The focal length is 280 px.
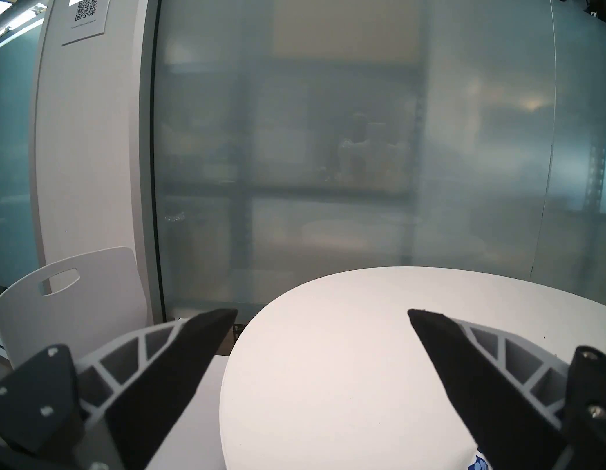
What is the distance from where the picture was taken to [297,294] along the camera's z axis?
632 mm

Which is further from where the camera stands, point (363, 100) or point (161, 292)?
point (161, 292)

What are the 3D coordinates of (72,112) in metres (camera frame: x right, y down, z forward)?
(-0.800, -0.420, 0.865)

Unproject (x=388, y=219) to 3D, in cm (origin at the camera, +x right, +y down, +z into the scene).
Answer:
(28.1, -5.1, 90.5)

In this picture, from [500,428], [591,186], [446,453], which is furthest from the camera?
[591,186]

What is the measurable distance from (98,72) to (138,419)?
115.6 cm

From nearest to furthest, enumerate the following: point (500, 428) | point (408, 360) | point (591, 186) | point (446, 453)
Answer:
point (500, 428)
point (446, 453)
point (408, 360)
point (591, 186)

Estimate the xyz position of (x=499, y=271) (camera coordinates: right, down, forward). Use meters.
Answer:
(0.688, 0.128, 0.900)

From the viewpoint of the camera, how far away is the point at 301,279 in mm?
982

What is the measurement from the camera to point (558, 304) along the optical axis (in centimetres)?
57.7

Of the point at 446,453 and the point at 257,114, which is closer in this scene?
the point at 446,453

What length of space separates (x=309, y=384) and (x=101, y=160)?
96.9 centimetres

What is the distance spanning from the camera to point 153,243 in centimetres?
98.4

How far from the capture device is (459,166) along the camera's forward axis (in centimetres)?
84.4

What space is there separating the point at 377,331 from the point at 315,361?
143 mm

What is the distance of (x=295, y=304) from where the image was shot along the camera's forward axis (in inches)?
23.09

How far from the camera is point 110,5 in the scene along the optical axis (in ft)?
2.548

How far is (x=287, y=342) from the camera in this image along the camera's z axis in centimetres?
45.2

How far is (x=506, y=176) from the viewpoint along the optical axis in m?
0.830

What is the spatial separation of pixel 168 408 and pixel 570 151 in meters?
1.225

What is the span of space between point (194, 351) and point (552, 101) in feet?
3.887

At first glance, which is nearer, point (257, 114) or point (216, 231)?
point (257, 114)

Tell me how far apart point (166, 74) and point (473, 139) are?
101.2cm
